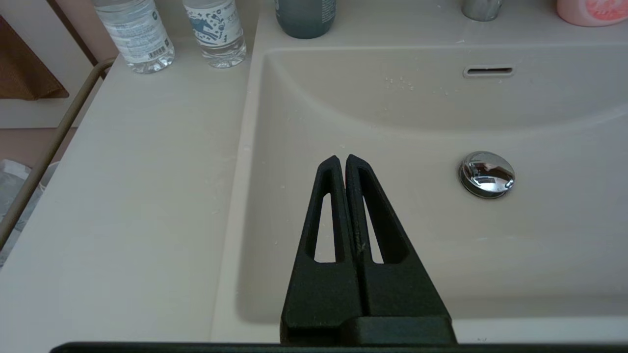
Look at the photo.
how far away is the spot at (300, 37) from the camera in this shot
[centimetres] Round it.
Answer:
I'd say 40 centimetres.
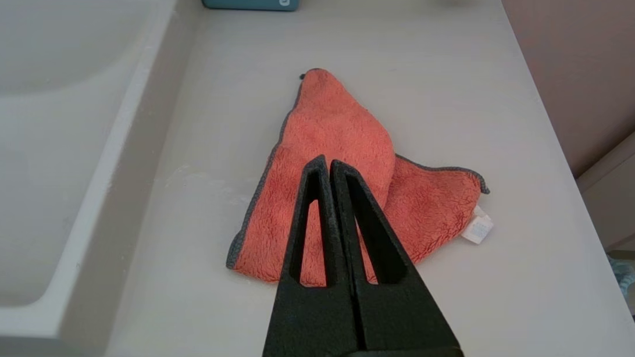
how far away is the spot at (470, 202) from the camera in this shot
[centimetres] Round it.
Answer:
I'd say 28 centimetres.
